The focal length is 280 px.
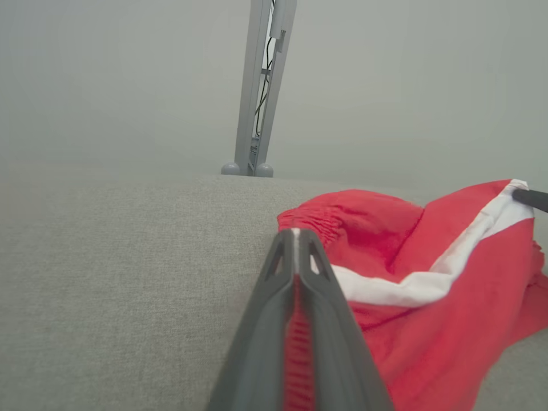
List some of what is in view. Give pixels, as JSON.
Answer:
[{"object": "gathered waistband", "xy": [330, 220]}]

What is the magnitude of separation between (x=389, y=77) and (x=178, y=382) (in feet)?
1.949

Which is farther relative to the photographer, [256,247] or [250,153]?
[250,153]

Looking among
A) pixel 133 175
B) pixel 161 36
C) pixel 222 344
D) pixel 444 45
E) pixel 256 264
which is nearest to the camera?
pixel 222 344

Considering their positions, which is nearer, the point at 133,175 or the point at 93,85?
the point at 133,175

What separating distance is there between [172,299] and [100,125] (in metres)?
0.461

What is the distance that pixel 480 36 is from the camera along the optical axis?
50.6 centimetres

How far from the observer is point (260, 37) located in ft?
1.535

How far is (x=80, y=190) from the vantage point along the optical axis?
0.845 ft

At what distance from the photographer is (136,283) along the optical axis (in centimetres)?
18.4

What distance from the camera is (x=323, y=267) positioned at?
0.083m

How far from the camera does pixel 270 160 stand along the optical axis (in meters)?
0.628

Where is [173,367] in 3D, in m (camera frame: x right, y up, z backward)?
(-0.051, -0.082, -0.147)

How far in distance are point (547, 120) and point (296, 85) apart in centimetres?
66.1

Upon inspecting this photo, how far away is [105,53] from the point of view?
44.5 cm

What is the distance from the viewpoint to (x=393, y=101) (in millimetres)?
572

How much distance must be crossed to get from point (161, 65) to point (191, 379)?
47.5cm

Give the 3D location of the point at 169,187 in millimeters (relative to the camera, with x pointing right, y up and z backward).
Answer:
(-102, 17, -286)
